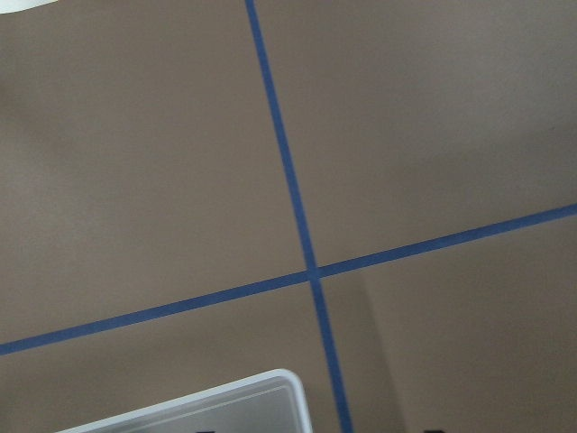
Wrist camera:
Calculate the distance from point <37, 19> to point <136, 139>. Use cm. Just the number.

21.4

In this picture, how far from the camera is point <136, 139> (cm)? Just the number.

43.6

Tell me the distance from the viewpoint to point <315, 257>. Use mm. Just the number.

385

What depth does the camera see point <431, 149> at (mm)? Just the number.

408

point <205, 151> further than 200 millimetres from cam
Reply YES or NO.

YES

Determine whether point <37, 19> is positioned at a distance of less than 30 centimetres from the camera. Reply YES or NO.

NO

